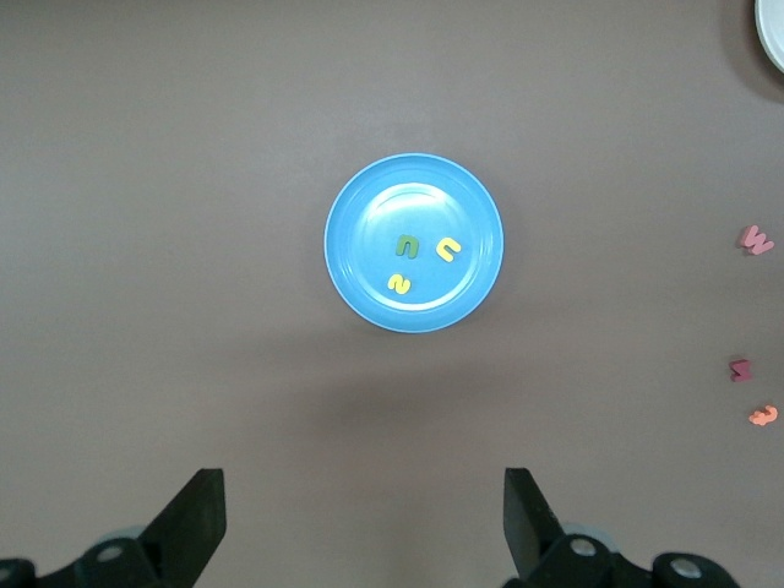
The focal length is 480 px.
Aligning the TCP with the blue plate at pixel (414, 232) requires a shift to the right.
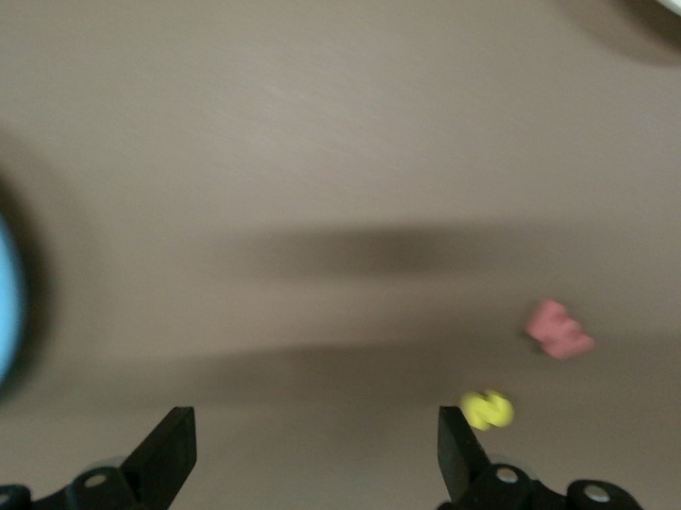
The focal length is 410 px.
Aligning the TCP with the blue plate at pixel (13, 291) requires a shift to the left.
